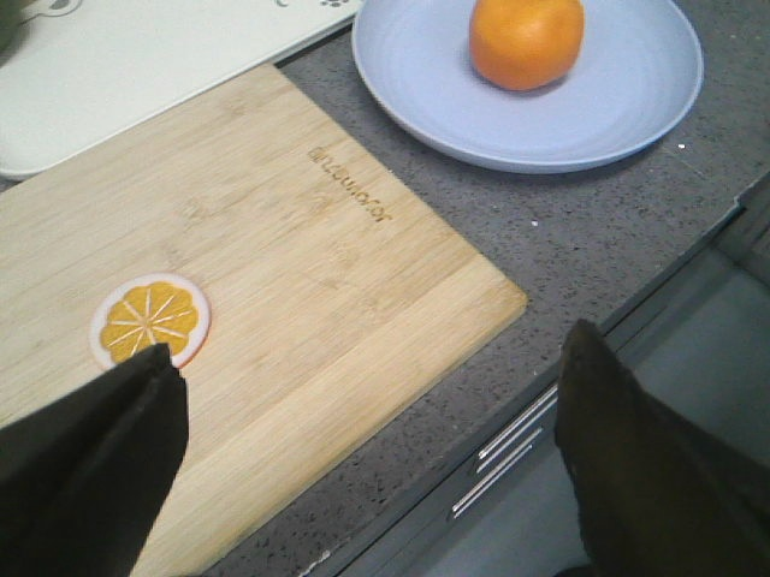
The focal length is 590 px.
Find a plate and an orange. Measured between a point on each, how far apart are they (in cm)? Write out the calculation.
Plate: pixel (634, 78), depth ≈ 40.1 cm
Orange: pixel (525, 41), depth ≈ 35.5 cm
Difference across the image ≈ 8.5 cm
Depth difference = 40.1 − 35.5 = 4.6 cm
Total distance = √(difference across the image² + depth difference²) = √(8.5² + 4.6²) = 9.7 cm
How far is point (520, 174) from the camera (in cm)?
36.3
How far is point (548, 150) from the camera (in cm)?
36.8
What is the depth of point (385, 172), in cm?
34.6
